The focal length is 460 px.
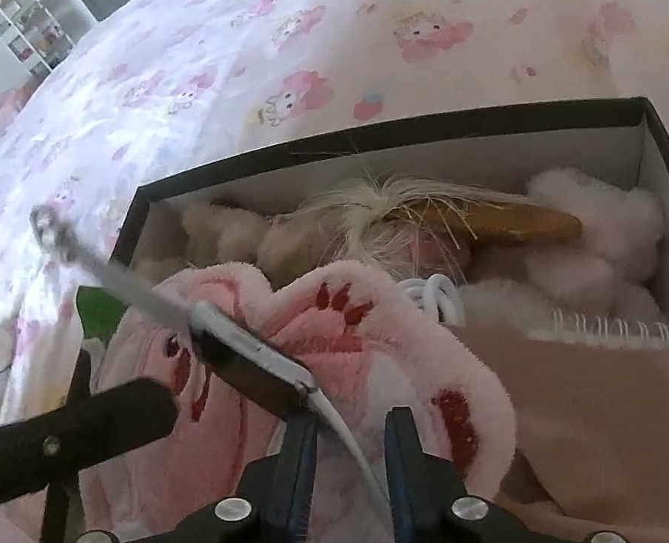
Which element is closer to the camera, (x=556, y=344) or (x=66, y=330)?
(x=556, y=344)

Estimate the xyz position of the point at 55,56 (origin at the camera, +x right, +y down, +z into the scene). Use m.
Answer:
(-1.610, -1.266, 2.111)

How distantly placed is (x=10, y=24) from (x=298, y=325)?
9.396 ft

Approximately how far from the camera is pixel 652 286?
0.585 feet

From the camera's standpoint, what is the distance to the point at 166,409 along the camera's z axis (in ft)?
0.456

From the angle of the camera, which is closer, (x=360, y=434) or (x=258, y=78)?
(x=360, y=434)

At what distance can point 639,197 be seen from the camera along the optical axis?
0.570 ft

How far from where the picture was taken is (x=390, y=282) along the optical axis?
0.449 ft

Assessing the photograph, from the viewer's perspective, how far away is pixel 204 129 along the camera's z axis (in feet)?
1.617

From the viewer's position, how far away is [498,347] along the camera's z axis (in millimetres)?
142

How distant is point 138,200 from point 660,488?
304 mm

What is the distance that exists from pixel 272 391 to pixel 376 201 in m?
0.122

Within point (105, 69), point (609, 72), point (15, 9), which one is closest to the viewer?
point (609, 72)

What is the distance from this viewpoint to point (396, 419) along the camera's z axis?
10.8 centimetres

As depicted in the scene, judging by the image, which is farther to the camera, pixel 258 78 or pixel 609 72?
pixel 258 78

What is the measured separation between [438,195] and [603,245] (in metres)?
0.078

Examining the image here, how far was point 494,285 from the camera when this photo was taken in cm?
17.6

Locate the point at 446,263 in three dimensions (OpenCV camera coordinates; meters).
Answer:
(0.049, -0.004, 0.198)

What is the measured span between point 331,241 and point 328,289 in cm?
8.5

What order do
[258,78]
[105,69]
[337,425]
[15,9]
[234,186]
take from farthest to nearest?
[15,9] > [105,69] > [258,78] > [234,186] > [337,425]

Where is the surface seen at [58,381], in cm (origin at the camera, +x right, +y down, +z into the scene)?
(-25.8, 9.8, 36.9)

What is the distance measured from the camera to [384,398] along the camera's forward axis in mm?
123

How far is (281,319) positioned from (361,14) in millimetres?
470
